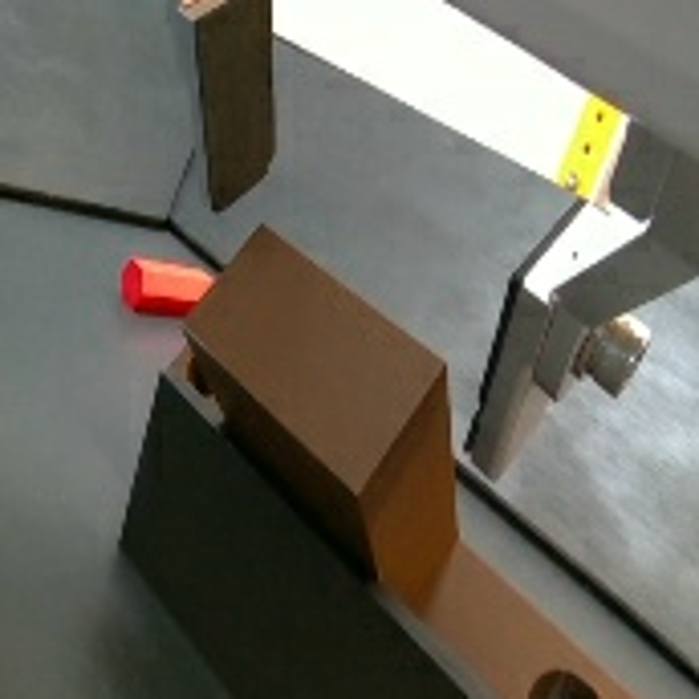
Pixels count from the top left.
Q1. Can you tell me whether the point at <461, 319> or the point at <591, 119> is closer to the camera?
A1. point at <461, 319>

Q2. Which lies at a shorter distance from the camera: the point at <225, 603> or the point at <355, 664>?
A2. point at <355, 664>

Q3. What depth does the camera see the point at <550, 136> at? Use centimetres. Digits only.
A3. 66

Q4. Is the point at <233, 575> set back farther from the camera than the point at <404, 359>?
A4. yes

